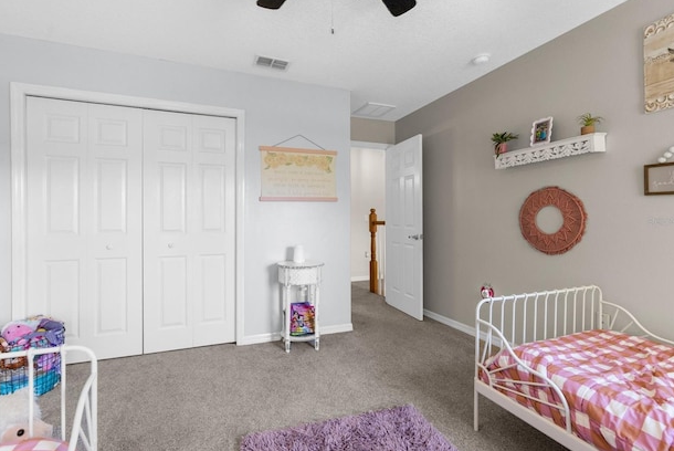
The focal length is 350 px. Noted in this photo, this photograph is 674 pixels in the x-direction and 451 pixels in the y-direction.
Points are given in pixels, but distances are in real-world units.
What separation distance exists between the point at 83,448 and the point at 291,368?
51.4 inches

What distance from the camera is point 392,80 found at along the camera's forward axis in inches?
130

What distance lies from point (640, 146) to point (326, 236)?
2413 millimetres

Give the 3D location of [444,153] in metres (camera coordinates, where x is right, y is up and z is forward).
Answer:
(1.15, 0.77, 3.73)

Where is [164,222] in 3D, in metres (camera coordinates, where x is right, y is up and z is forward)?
(-1.47, 0.02, 2.95)

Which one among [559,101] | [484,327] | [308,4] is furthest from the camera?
[484,327]

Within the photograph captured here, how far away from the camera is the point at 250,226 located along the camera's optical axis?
3.16 m

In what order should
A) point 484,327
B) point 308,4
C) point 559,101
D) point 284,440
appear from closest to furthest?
point 284,440 < point 308,4 < point 559,101 < point 484,327

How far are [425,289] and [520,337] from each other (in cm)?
130

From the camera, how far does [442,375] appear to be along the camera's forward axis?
8.31ft

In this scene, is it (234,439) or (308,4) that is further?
(308,4)

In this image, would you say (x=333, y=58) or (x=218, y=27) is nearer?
(x=218, y=27)

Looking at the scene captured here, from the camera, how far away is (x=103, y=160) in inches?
108

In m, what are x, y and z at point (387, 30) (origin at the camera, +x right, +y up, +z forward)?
(0.35, 1.37, 2.44)

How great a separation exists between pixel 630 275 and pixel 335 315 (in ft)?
7.61

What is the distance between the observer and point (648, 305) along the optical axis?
6.87 ft

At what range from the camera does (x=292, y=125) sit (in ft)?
10.8

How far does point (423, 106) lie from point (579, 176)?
6.58 feet

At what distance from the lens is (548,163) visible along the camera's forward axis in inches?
104

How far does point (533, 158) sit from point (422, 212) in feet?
4.74

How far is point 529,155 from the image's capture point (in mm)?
2680

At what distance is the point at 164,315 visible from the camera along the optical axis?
117 inches

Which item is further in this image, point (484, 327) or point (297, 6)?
point (484, 327)
